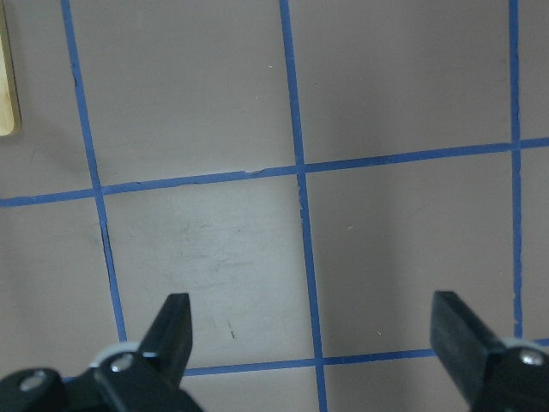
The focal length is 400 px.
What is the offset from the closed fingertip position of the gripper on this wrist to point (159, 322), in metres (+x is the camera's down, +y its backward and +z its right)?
(-0.003, 0.039, -0.048)

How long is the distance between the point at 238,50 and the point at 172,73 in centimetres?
7.7

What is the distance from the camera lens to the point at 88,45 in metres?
0.44

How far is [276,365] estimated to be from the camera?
1.618 ft

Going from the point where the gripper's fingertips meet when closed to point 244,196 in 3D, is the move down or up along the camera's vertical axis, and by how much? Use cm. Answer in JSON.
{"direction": "up", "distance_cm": 4.7}

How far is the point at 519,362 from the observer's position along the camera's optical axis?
0.320 feet

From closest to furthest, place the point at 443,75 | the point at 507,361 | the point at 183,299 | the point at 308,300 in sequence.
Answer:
the point at 507,361, the point at 183,299, the point at 443,75, the point at 308,300

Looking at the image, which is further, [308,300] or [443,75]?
[308,300]

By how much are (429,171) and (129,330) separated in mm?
404

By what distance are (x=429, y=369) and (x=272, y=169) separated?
1.008ft

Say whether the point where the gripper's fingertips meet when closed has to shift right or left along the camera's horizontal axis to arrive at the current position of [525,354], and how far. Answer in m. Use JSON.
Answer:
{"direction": "right", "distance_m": 0.050}

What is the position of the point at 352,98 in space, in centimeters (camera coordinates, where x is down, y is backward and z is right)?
(-11.7, -44.1, 7.8)

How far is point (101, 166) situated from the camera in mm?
463

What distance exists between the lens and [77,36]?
44.2 centimetres

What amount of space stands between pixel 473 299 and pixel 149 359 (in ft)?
1.48

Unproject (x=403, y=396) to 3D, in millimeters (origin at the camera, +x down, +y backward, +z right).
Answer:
(237, -493, 150)

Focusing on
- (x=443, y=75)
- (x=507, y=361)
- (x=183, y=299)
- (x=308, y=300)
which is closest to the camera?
(x=507, y=361)

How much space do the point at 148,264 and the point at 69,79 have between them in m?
0.23

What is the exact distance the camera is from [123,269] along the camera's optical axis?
0.48 metres

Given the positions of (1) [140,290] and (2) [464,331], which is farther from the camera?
(1) [140,290]

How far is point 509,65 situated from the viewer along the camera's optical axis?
0.43m

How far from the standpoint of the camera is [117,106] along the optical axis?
0.45 m

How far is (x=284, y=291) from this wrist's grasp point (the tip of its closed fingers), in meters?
0.33

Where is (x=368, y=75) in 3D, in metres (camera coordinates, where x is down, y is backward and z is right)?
(-0.140, -0.437, 0.094)

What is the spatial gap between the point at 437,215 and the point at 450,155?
0.226 feet

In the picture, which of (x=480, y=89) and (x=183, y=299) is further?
(x=480, y=89)

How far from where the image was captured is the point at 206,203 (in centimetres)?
46.6
